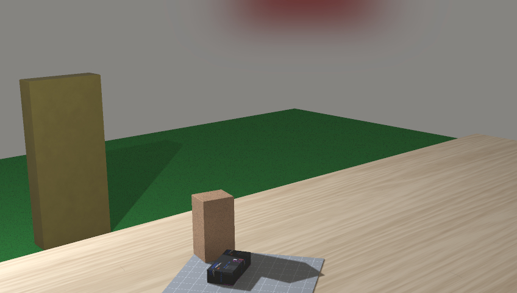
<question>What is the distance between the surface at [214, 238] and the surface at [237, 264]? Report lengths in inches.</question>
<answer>Approximately 3 inches</answer>
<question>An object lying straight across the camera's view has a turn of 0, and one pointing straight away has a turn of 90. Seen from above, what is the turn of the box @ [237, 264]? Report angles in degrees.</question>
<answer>Approximately 72°</answer>
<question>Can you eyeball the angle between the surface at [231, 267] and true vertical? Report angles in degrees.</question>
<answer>Approximately 89°</answer>
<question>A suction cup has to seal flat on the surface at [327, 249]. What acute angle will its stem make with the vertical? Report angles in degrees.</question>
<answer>Approximately 0°</answer>
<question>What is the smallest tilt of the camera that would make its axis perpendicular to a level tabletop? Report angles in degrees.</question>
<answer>Approximately 77°</answer>
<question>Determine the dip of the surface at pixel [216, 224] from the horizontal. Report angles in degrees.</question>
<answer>Approximately 90°</answer>
